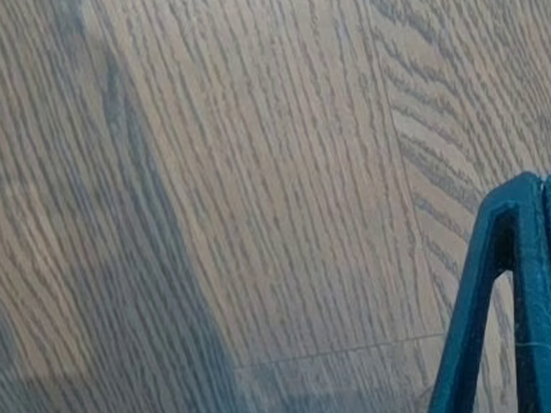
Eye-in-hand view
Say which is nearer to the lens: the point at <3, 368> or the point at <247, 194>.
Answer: Of the point at <247, 194> and the point at <3, 368>, the one nearer the lens is the point at <247, 194>.
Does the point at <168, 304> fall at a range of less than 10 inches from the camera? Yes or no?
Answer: no
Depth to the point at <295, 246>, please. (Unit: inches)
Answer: From the viewpoint of this photo, the point at <295, 246> is 17.7 inches away.
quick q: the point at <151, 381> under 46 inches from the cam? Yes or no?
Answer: yes
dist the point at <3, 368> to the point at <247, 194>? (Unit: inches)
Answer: distance from the point at <3, 368> to the point at <247, 194> is roughly 7.4 inches
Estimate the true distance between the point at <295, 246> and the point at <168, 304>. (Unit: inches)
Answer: The straight-line distance between the point at <295, 246> and the point at <168, 304> is 3.3 inches.
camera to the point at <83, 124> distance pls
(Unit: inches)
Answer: Looking through the camera, the point at <83, 124> is about 17.7 inches away.
